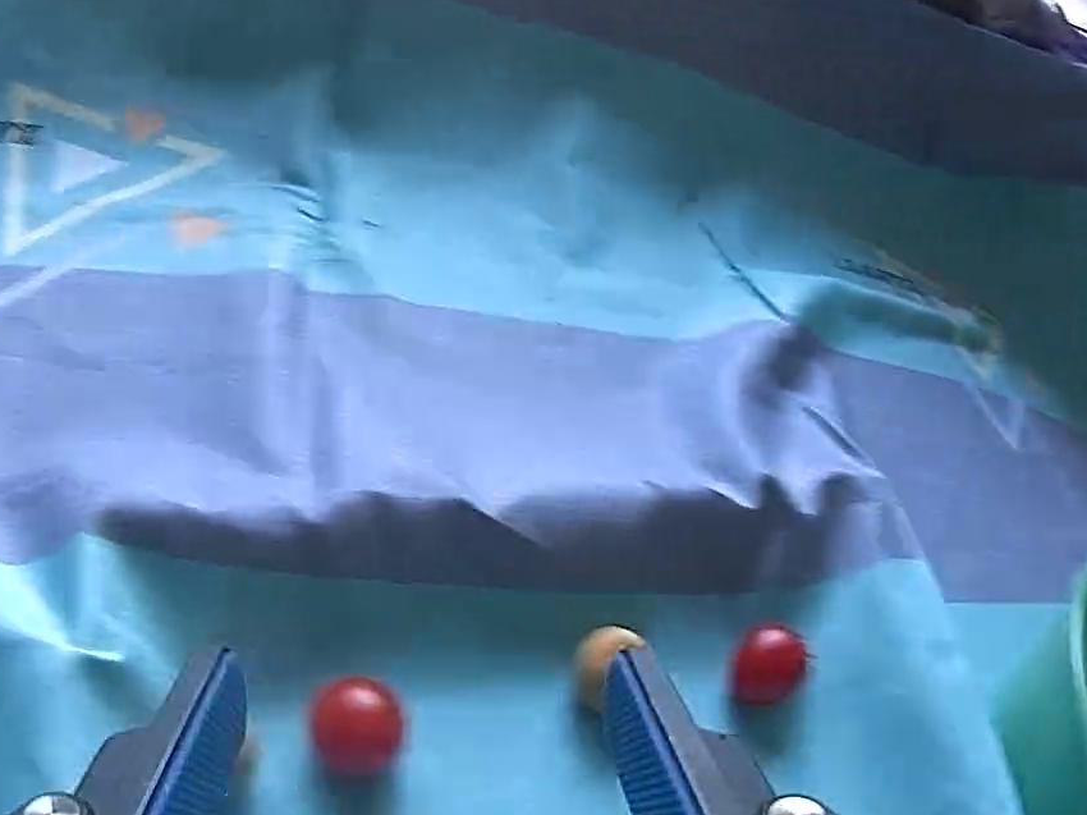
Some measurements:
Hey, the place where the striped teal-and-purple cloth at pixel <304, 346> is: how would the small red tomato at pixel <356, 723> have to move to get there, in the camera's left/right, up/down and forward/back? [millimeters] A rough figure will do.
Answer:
left: 31, then up: 117, then forward: 107
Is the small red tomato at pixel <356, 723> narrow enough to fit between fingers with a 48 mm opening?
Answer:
yes
